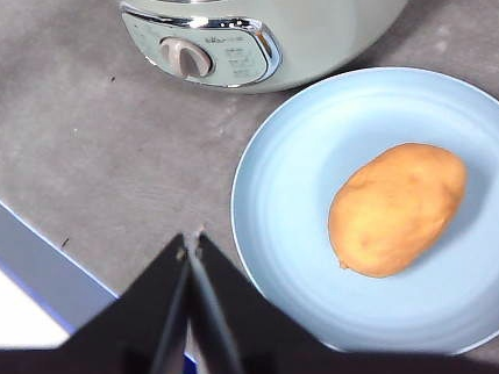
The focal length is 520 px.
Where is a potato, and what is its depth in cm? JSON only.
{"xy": [397, 205], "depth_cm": 30.4}
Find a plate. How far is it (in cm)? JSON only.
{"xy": [479, 278], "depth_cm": 32.5}
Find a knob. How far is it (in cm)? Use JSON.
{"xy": [187, 59], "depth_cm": 36.9}
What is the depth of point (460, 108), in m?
0.363
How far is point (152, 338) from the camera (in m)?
0.082
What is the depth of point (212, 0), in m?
0.323
